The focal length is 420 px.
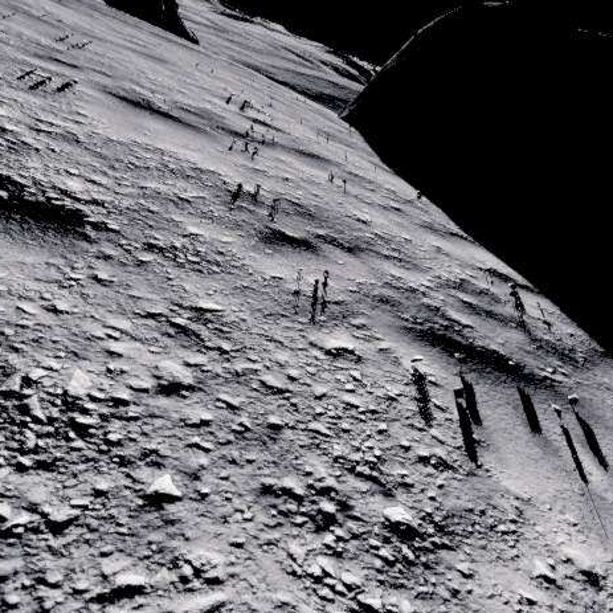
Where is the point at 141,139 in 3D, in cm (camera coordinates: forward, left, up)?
(346, 122, 123)

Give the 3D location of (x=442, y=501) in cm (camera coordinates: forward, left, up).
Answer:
(122, -42, -60)

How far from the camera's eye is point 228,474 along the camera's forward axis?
1077 millimetres

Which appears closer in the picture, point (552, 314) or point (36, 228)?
point (36, 228)

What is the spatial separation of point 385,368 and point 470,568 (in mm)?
892

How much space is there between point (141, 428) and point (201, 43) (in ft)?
242

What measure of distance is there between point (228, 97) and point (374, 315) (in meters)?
6.02

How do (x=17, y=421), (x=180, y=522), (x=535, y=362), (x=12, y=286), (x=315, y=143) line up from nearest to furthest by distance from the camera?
(x=180, y=522) → (x=17, y=421) → (x=12, y=286) → (x=535, y=362) → (x=315, y=143)

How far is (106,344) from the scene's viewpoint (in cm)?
138

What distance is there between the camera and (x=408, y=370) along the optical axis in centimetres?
187

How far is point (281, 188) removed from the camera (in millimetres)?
3667

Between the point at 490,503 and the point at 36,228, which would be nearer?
the point at 490,503

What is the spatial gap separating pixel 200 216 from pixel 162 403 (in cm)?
155

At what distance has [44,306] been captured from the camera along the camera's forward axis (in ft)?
4.75

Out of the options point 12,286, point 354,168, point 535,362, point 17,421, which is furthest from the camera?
point 354,168

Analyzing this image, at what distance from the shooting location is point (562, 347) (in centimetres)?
284

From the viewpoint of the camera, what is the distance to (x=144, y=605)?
2.51 feet

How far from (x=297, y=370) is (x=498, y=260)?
3.66 meters

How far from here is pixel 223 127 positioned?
5.15 metres

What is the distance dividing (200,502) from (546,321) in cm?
314

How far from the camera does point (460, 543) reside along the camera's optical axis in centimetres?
109

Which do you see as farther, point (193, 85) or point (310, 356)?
point (193, 85)

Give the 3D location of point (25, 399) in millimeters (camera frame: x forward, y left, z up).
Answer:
(1104, 686, -236)
